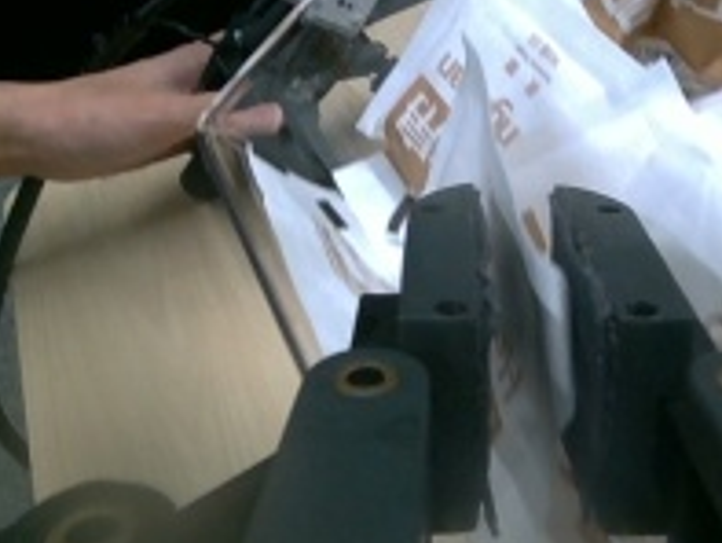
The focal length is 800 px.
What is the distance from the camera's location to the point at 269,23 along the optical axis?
13.59 inches

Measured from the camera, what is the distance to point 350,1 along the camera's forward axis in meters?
0.163

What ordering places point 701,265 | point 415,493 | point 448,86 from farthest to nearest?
1. point 448,86
2. point 701,265
3. point 415,493

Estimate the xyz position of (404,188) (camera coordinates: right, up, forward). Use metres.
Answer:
(0.010, 0.018, 0.170)

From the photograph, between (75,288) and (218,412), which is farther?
(75,288)

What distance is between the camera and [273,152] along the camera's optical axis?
0.173 meters

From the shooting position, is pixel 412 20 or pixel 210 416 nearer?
pixel 412 20

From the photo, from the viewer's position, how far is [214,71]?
377 mm

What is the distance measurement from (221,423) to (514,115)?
0.262 metres

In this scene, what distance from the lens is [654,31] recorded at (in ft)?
0.448

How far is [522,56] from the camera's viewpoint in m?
0.145

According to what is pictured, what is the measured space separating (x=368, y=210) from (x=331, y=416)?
110mm

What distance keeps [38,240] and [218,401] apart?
18.3 centimetres

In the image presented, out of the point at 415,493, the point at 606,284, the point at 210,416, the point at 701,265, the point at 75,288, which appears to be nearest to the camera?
the point at 415,493

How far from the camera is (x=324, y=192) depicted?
0.584 feet

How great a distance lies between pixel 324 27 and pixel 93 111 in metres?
0.240

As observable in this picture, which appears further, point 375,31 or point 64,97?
point 64,97

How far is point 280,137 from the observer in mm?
172

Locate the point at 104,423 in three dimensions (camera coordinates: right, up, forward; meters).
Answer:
(-0.116, -0.069, 0.388)

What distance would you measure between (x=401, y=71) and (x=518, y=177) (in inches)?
2.05

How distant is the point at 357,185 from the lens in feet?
0.585

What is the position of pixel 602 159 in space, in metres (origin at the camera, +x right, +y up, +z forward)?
(0.038, 0.017, 0.120)

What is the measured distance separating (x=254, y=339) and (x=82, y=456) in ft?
0.296
